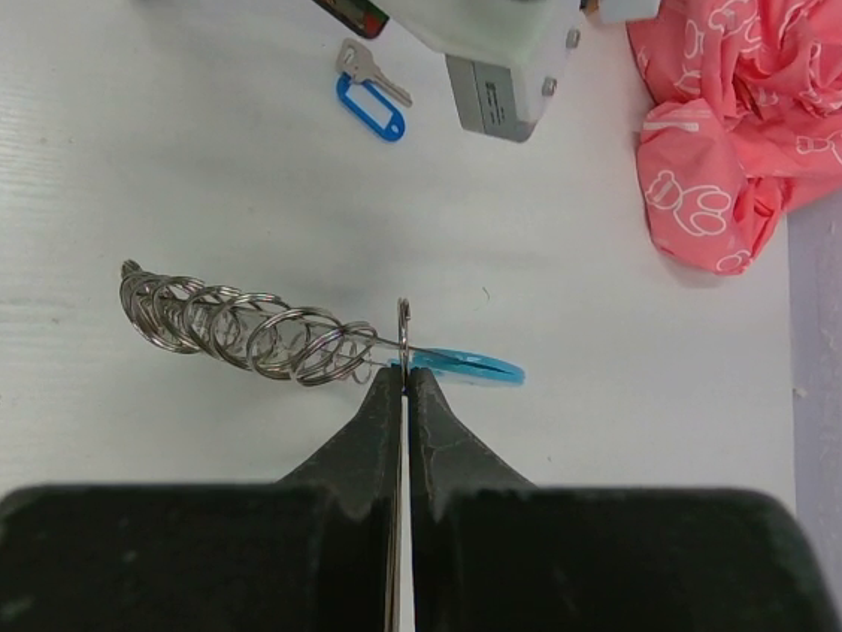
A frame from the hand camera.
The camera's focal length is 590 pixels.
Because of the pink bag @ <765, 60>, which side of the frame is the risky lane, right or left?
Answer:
right
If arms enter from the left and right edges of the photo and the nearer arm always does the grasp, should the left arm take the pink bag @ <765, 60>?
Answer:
no
